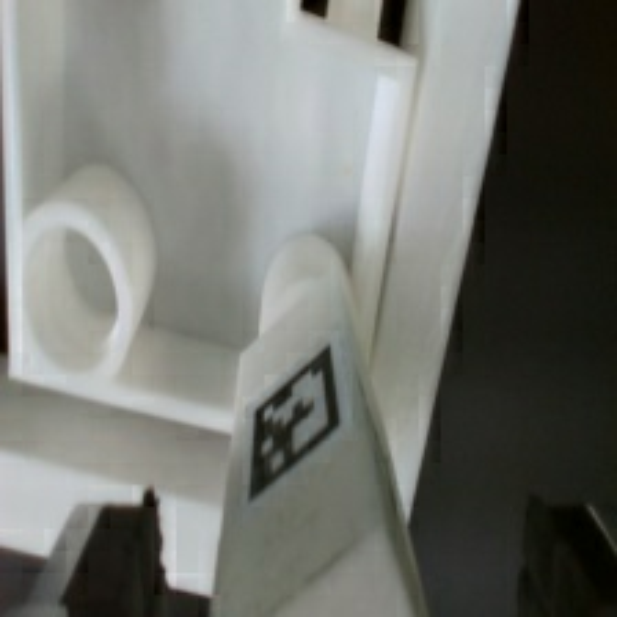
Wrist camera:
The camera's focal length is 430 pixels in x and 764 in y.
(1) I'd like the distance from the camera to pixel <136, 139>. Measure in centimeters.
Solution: 13.8
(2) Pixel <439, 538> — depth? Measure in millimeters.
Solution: 185
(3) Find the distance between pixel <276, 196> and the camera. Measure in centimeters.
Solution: 14.5
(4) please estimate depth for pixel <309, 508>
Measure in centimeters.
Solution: 7.4
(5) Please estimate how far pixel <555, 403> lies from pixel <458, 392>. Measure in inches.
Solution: 1.6
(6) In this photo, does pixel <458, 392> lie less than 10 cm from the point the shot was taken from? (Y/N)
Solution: N.
